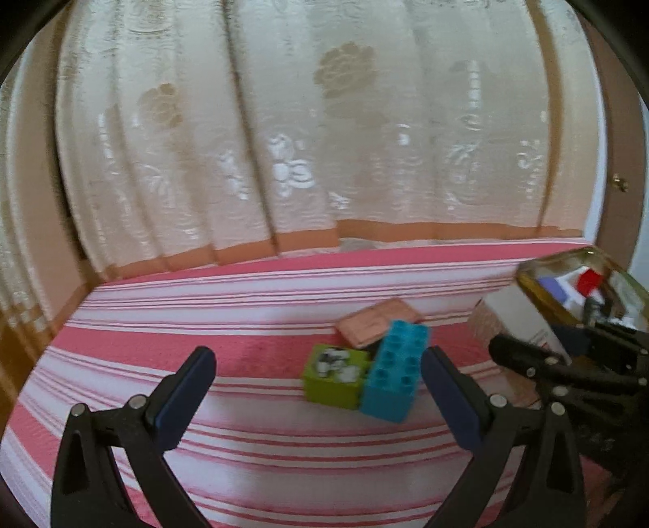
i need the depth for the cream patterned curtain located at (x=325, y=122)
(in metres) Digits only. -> 0.293
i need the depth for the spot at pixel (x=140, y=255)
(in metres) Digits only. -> 0.343
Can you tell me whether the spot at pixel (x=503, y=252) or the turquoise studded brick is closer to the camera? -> turquoise studded brick
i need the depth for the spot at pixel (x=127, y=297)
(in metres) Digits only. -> 0.310
